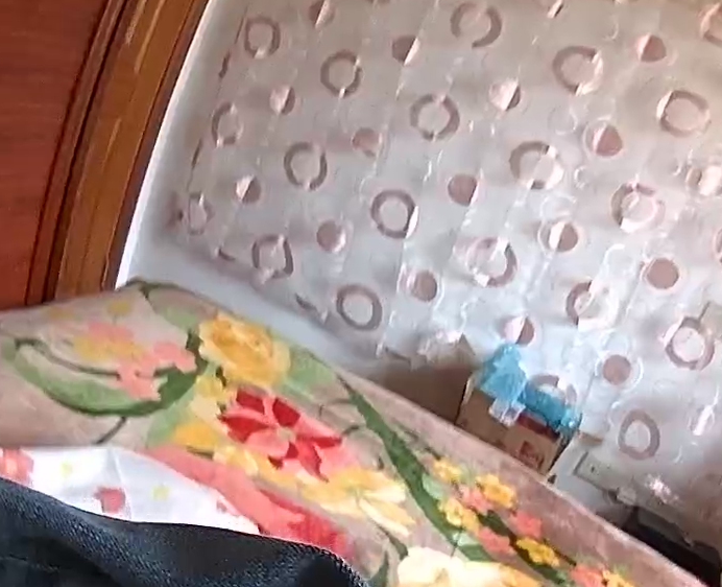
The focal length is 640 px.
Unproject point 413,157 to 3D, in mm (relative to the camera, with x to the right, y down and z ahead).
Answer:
(148, -405, 1897)

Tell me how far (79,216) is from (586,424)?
1451 millimetres

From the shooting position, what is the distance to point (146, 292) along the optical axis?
1.23 metres

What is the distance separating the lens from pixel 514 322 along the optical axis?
186.4 cm

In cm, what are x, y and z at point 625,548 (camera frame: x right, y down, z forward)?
(49.0, 44.8, 106.6)

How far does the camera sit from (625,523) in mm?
1682

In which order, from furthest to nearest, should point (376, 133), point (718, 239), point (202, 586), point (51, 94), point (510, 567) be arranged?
point (376, 133), point (718, 239), point (51, 94), point (510, 567), point (202, 586)

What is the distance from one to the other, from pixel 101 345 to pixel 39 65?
1.625ft

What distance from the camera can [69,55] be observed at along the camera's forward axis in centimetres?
101.7

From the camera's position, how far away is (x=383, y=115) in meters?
1.91

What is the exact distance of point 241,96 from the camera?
2031mm

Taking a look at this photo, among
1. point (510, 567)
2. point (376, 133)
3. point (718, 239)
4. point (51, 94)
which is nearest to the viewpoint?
point (510, 567)

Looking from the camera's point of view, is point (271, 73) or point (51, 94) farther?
point (271, 73)

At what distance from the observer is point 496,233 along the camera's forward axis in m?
1.85

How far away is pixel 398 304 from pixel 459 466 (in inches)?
35.51

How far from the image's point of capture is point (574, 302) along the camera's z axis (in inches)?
71.13

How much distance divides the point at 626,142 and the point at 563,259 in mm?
389

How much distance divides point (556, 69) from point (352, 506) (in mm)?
1410

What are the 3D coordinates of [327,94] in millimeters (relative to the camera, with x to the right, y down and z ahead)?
(-105, -617, 1949)

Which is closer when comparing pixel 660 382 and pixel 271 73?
pixel 660 382

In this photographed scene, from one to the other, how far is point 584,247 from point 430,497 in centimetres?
107.4

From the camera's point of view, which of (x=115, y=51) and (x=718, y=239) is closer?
(x=115, y=51)

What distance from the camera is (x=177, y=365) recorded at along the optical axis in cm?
101.0
